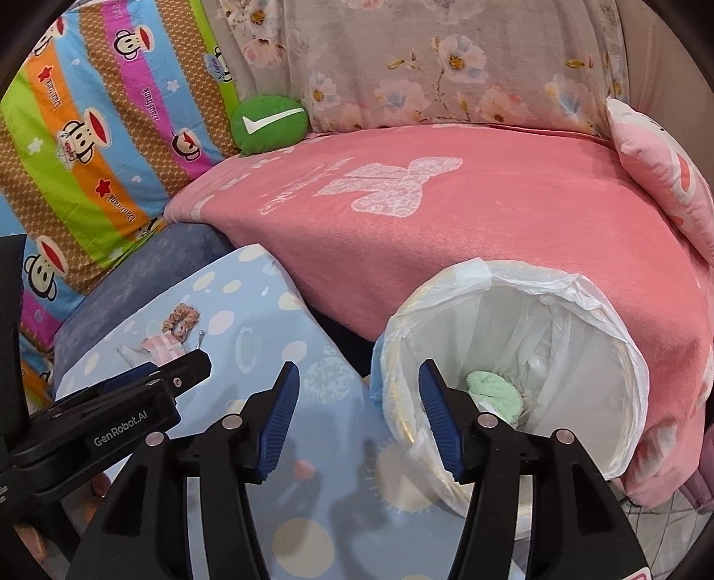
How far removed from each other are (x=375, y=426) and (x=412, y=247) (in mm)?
221

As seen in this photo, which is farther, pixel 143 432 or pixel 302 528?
pixel 302 528

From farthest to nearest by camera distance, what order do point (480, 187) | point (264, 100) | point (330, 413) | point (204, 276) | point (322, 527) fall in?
point (264, 100)
point (204, 276)
point (480, 187)
point (330, 413)
point (322, 527)

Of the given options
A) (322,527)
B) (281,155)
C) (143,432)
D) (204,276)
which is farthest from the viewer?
(281,155)

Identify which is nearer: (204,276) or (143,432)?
(143,432)

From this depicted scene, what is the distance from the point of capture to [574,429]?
0.220 m

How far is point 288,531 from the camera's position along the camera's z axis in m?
0.156

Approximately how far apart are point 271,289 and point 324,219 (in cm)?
13.6

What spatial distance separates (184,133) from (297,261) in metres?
0.889

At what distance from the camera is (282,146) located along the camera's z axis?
3.419 feet

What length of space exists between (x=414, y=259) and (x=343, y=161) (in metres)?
0.424

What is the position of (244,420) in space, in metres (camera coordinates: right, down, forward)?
(-0.036, 0.038, 0.077)

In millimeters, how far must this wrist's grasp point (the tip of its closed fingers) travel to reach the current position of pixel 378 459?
110

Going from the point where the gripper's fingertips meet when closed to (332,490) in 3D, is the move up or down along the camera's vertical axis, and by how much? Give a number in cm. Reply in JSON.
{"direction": "down", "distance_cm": 11.2}

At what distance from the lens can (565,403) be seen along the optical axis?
0.813ft

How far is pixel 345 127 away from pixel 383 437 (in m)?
1.164

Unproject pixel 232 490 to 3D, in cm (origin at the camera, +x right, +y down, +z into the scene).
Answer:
(-3.1, 4.7, 5.0)

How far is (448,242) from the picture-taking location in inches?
12.40

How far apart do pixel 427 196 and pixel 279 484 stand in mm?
414

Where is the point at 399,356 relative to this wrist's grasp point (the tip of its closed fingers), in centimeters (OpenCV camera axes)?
(2.9, 0.6, 7.5)

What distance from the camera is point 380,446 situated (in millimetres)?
201

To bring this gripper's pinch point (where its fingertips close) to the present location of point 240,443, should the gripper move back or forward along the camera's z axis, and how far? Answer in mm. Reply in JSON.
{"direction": "back", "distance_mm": 58}

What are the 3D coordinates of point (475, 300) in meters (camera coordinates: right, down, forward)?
(0.124, 0.000, 0.276)

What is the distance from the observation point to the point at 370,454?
19.7cm

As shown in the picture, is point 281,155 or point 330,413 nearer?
point 330,413

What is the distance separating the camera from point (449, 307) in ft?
0.867

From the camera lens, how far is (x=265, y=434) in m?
0.075
